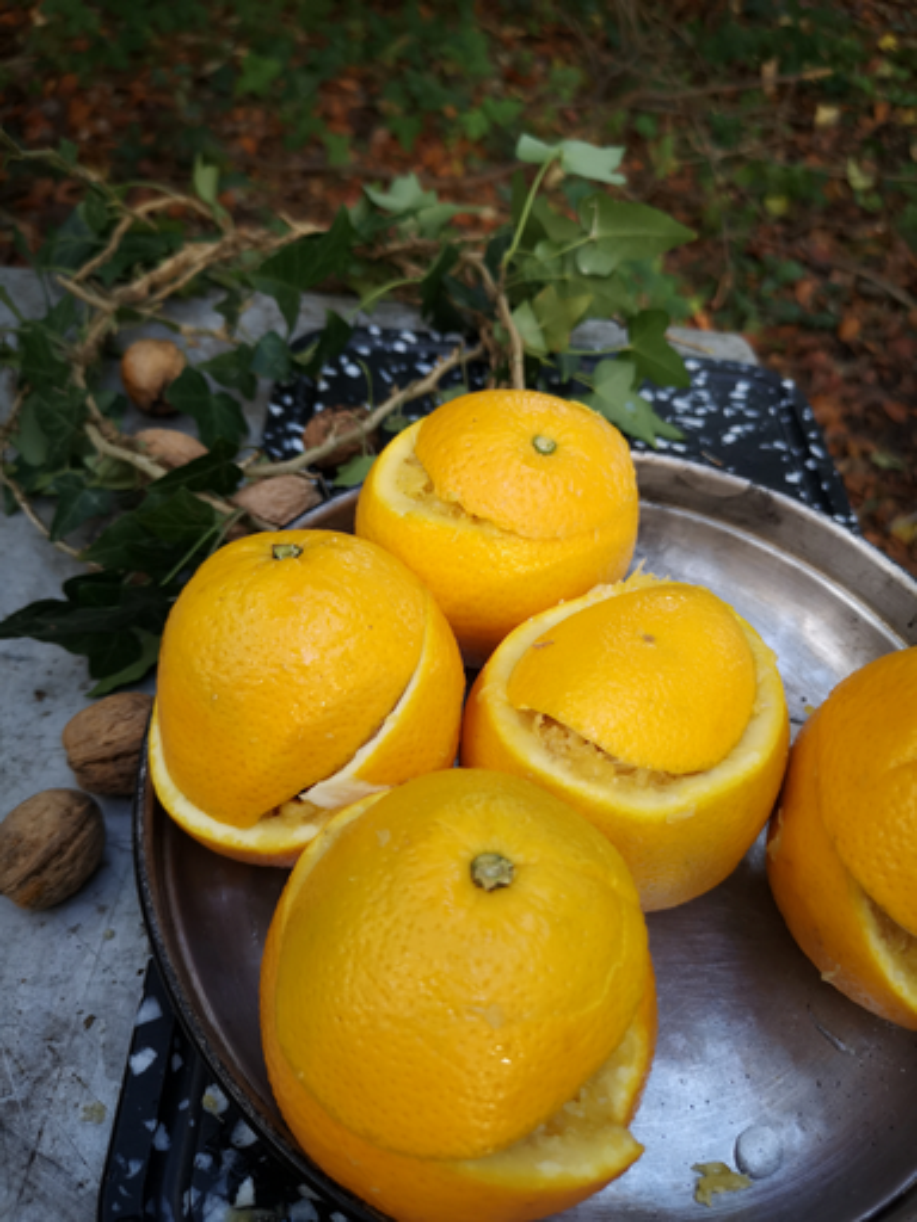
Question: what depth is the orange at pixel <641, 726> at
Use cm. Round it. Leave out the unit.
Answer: 29

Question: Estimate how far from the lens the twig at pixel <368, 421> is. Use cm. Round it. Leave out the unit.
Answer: 41

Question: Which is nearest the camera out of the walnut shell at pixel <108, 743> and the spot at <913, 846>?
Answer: spot at <913, 846>

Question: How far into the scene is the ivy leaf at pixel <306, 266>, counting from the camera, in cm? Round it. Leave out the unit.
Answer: 42

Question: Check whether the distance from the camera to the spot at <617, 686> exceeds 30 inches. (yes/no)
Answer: no

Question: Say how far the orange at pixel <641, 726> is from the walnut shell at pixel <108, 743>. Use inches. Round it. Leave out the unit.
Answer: 7

